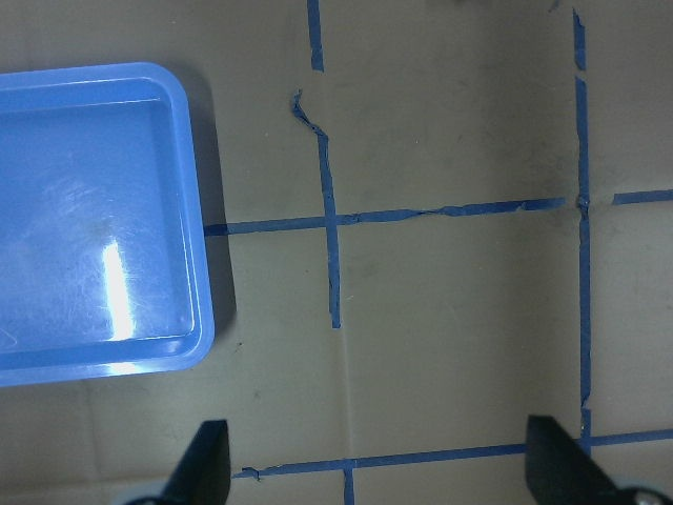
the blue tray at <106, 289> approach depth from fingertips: 28.6 centimeters
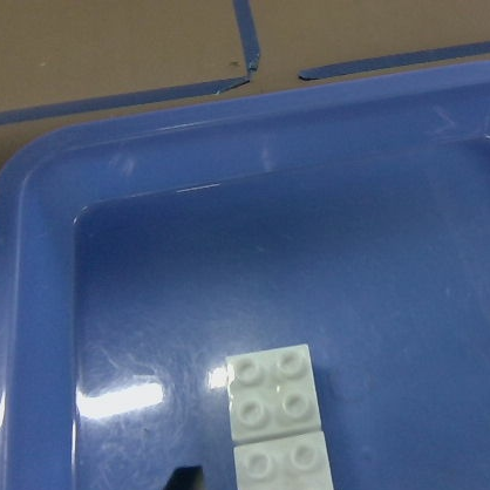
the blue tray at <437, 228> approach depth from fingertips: 10.2 centimeters
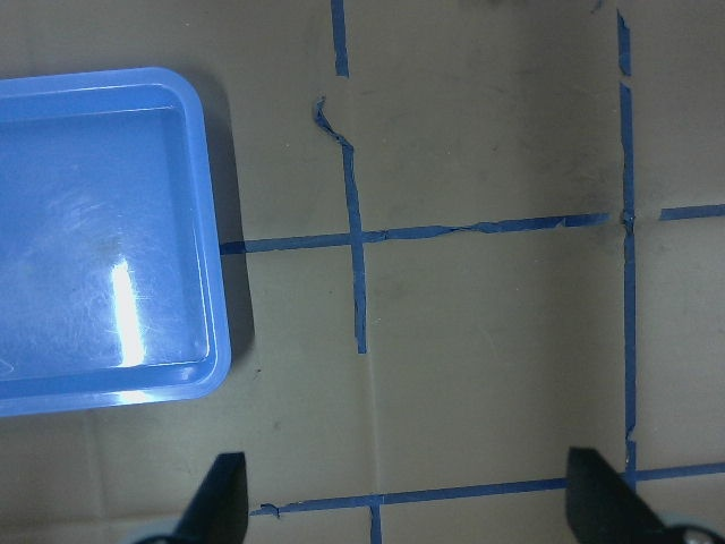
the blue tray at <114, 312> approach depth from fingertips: 28.6 centimeters
